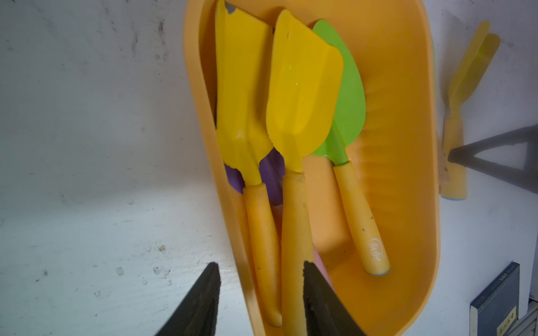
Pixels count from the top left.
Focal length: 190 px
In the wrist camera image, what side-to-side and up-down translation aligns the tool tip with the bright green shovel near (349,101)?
right: 7.6 cm, up: 6.0 cm
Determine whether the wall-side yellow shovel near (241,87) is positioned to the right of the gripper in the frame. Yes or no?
no
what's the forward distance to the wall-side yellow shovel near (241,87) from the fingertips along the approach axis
6.8 cm
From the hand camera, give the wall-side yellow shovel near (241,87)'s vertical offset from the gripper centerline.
up: 7.6 cm
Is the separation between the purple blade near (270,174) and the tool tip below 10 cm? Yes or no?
yes
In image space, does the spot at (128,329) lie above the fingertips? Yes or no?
no
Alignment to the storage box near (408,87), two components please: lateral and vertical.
right: 11.0 cm, up: 7.3 cm
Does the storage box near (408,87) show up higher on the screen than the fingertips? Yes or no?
yes
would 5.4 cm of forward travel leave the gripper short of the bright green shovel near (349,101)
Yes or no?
yes
